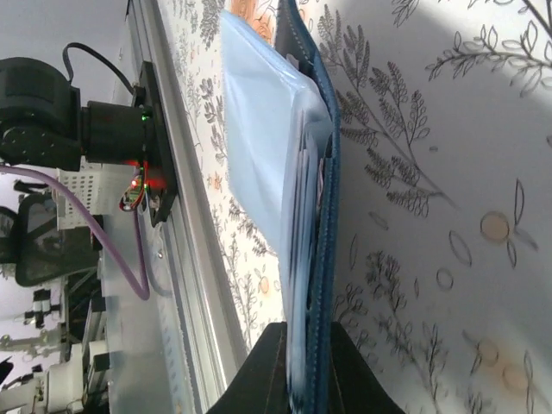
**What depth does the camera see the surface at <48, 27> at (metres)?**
Looking through the camera, the surface at <48, 27> is about 0.592m away.

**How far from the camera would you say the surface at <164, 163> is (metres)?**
From the viewpoint of this photo, the surface at <164, 163> is 0.361m away.

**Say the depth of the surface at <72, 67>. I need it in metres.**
The z-distance from the camera to the surface at <72, 67> is 0.652m.

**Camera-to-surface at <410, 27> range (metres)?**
The surface at <410, 27> appears at a camera distance of 0.124m.

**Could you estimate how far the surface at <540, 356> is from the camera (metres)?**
Seen from the camera, the surface at <540, 356> lies at a depth of 0.087m.

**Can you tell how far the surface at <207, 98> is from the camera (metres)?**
Looking through the camera, the surface at <207, 98> is about 0.295m away.

